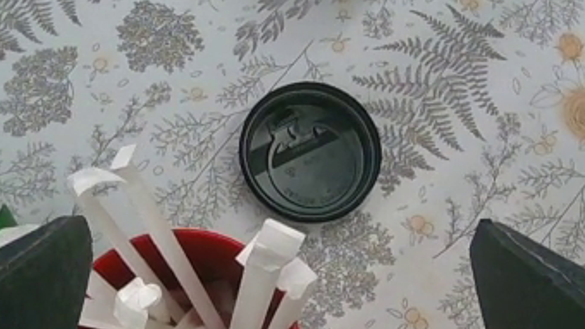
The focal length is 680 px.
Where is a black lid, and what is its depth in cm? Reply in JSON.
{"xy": [310, 147], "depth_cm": 44.7}
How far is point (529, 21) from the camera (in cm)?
50.5
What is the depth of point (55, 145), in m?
0.459
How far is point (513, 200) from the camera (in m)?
0.460
